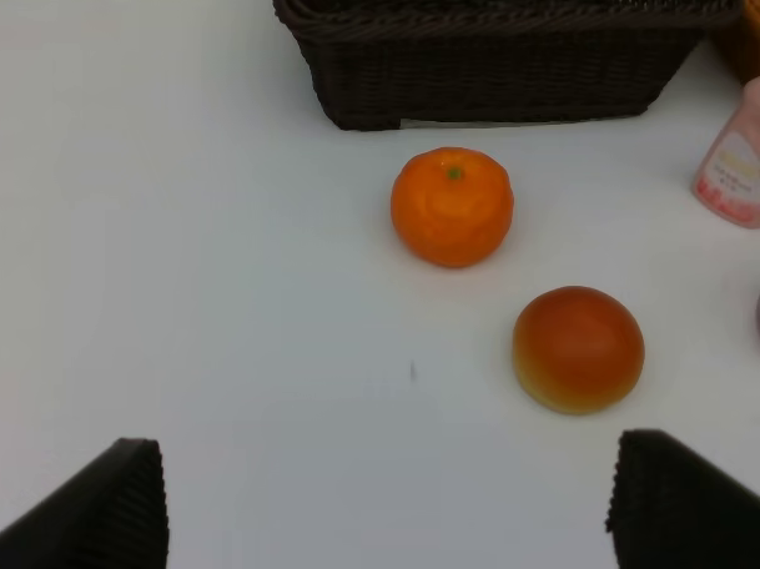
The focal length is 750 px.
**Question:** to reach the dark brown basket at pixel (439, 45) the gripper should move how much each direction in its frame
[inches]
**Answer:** 1.6 right, then 1.0 up, then 14.0 forward

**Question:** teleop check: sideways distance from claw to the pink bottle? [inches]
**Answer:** 8.1 right

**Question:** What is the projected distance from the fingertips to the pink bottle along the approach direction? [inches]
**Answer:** 12.7

